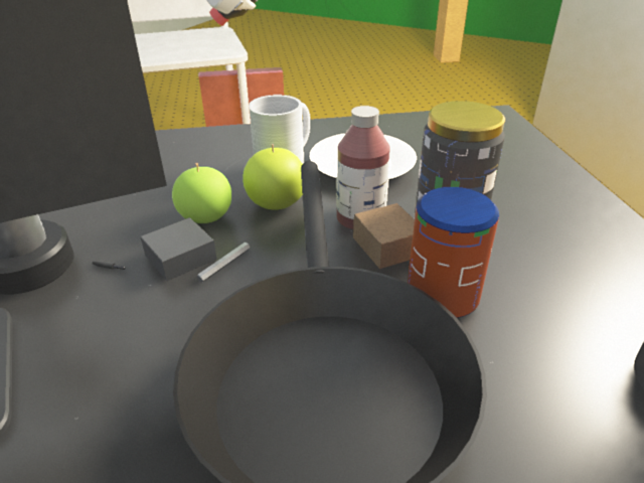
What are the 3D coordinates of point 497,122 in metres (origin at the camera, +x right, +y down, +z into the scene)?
(0.178, -0.121, 0.528)

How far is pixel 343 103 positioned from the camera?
2697 mm

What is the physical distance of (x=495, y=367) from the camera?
18.14 inches

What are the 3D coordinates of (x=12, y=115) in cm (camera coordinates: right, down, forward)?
(-21.2, -8.7, 35.7)

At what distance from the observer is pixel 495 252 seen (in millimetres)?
596

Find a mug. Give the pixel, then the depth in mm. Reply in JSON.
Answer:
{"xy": [279, 124], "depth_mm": 670}

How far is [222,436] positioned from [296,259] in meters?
0.232

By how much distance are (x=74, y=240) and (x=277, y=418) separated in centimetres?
35.9

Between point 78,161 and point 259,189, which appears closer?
point 78,161

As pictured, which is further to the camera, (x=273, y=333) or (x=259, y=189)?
(x=259, y=189)

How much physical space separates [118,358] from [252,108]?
0.373m

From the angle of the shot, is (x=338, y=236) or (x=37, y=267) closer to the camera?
(x=37, y=267)

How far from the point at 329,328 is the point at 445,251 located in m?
0.131

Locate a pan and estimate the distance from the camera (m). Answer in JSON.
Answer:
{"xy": [329, 376], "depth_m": 0.449}

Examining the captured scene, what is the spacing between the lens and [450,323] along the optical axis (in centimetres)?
44.9

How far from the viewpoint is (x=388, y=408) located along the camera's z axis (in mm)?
423

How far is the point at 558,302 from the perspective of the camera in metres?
0.528

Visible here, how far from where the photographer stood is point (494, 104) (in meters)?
2.666

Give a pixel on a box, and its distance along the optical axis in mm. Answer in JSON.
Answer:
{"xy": [384, 234], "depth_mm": 566}

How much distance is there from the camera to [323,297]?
50.7 centimetres
